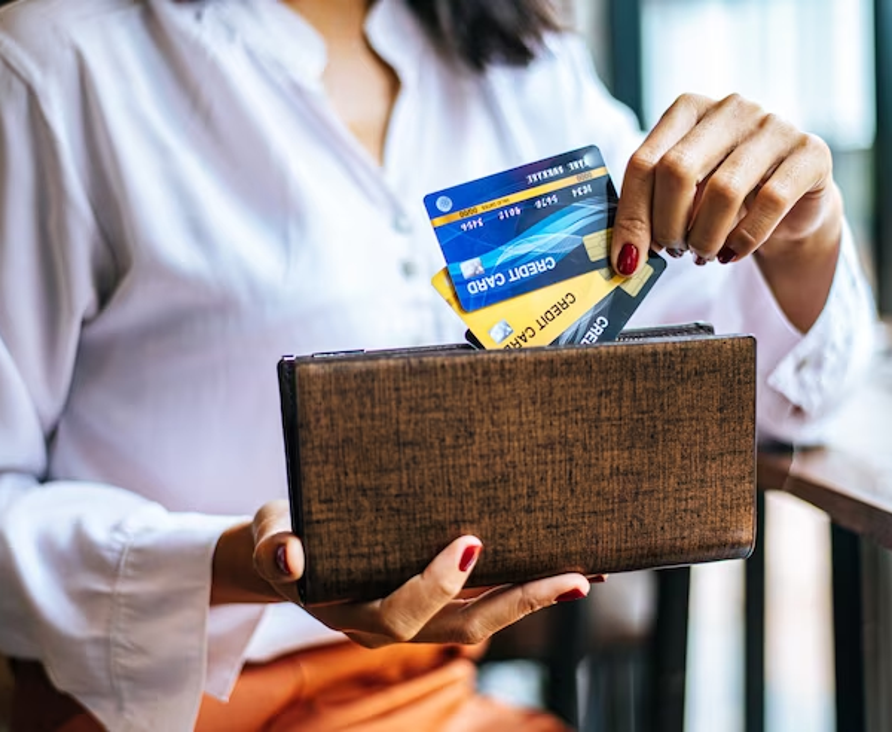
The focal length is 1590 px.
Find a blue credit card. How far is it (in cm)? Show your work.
Position in the image: (525, 226)
Edge pixels: (446, 259), (614, 189)
Apparent size = sqrt((614 - 446)^2 + (259 - 189)^2) = 182 px
Actual size ≈ 7.7 cm
Depth = focal length * actual size / apparent size = 1590 * 7.7 / 182 = 67.3 cm
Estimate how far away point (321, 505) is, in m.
0.632
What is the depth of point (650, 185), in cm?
69.9
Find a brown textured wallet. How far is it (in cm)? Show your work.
Position in the image: (521, 458)
Edge pixels: (289, 476), (752, 441)
Apparent size = sqrt((752 - 289)^2 + (476 - 441)^2) = 464 px
Actual size ≈ 18.9 cm
Depth = focal length * actual size / apparent size = 1590 * 18.9 / 464 = 64.8 cm
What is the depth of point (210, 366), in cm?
87.0
